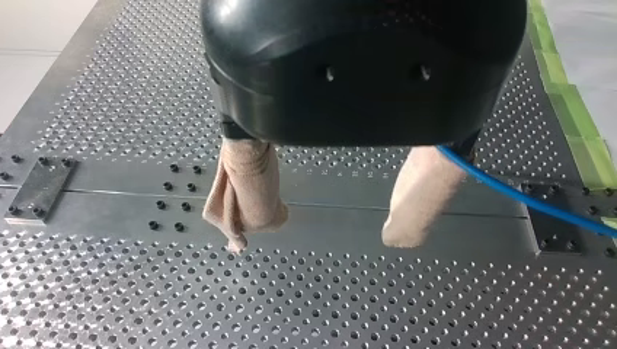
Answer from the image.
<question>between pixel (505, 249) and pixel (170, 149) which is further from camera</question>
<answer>pixel (170, 149)</answer>
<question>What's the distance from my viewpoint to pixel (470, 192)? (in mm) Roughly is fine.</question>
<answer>560 mm</answer>
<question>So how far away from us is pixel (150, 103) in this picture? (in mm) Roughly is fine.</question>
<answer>660 mm</answer>
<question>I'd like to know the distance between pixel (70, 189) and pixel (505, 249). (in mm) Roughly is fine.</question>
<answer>531 mm</answer>
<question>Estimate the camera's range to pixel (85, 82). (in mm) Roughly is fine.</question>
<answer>689 mm</answer>
